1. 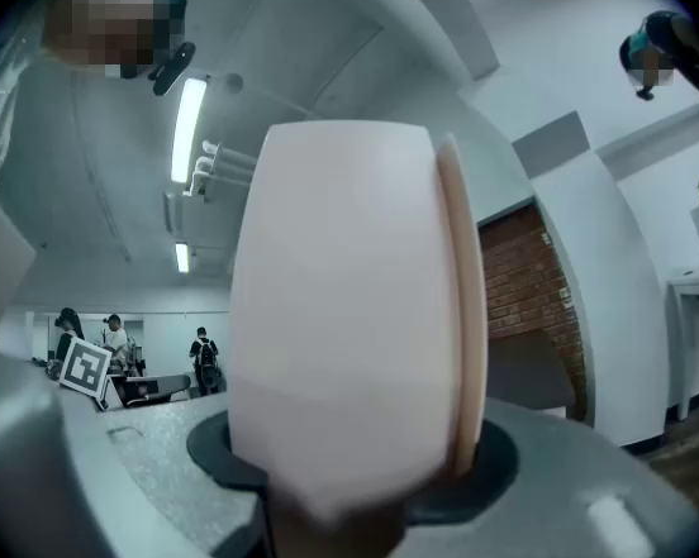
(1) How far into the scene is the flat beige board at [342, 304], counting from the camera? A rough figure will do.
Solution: 0.07 m
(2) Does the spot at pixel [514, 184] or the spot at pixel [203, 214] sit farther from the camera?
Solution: the spot at pixel [203, 214]
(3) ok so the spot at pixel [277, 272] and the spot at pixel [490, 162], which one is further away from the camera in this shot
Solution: the spot at pixel [490, 162]
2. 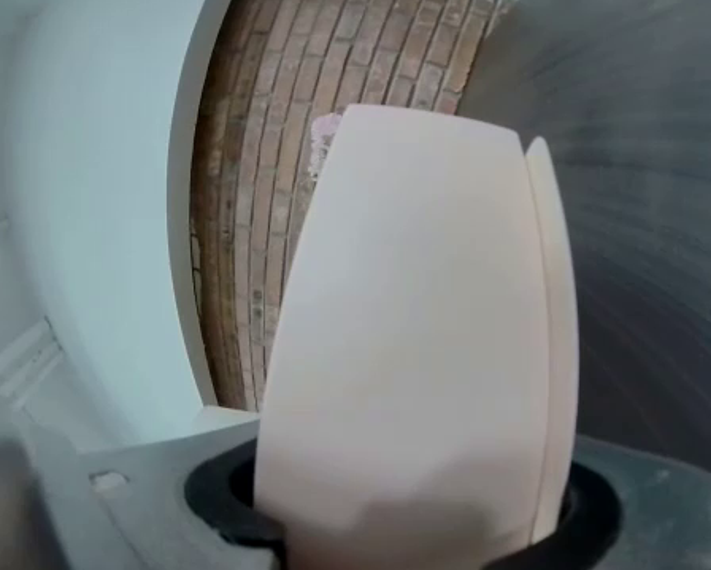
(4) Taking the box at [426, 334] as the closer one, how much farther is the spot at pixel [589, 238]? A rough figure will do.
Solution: 0.03 m
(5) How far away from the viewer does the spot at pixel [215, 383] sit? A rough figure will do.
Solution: 1.07 m
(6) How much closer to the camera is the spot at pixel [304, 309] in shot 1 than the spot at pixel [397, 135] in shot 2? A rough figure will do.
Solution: 0.03 m
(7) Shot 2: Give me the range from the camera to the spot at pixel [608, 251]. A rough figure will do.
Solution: 0.08 m
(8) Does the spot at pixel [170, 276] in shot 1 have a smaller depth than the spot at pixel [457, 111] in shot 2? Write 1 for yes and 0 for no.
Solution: 0
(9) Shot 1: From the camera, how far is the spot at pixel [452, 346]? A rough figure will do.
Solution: 0.06 m
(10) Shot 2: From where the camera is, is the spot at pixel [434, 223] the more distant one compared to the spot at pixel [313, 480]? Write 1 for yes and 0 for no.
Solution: 1
